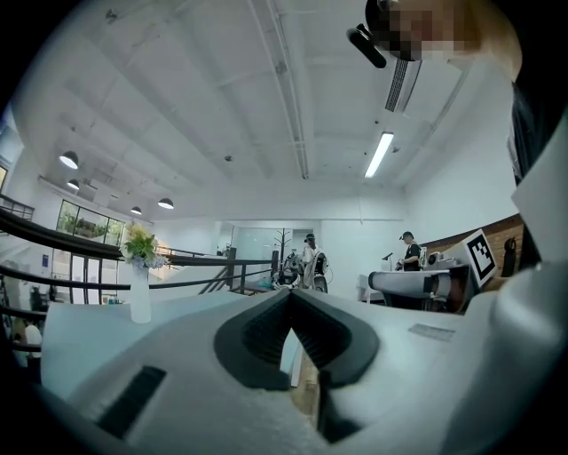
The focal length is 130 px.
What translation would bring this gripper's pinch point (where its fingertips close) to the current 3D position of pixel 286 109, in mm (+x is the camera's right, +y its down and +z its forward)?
(-50, -1977, 1702)

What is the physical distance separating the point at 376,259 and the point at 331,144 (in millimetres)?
2988

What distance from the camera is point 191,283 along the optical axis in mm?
1036

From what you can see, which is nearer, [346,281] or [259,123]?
[259,123]

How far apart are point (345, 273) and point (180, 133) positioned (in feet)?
17.555

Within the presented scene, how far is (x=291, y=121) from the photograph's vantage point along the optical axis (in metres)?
2.111

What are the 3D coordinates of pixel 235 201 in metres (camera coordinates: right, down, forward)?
(-1.710, -0.792, 4.112)

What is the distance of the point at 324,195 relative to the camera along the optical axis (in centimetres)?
362.2

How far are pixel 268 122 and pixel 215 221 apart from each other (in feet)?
11.383

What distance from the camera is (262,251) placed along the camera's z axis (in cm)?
489.3

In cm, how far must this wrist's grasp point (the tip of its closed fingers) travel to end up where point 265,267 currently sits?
414.9

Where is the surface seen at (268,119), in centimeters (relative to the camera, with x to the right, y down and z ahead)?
(-39.9, -209.3, 221.9)

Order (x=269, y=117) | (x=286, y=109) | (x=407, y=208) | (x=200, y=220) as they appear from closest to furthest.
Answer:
(x=286, y=109) < (x=269, y=117) < (x=407, y=208) < (x=200, y=220)

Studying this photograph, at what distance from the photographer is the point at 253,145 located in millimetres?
2911

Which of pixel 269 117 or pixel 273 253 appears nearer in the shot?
pixel 269 117

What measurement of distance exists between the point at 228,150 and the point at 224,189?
5.056 ft

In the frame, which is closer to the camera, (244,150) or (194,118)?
(194,118)

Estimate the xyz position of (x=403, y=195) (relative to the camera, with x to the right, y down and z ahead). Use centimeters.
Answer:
(333.0, -89.5, 315.1)

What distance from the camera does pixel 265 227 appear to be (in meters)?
4.953

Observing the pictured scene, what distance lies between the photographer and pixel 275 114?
2.094 m

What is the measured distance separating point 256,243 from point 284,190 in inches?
91.61

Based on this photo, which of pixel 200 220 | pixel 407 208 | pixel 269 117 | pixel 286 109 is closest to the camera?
pixel 286 109

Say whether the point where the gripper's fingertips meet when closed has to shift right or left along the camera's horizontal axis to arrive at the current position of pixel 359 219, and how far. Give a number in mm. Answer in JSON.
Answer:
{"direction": "right", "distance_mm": 1873}

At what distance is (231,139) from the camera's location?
8.843ft

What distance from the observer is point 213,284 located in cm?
296.4

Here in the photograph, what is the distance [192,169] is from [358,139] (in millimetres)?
4773

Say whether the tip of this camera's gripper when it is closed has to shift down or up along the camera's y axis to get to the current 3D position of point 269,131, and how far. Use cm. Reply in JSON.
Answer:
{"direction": "up", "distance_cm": 207.2}
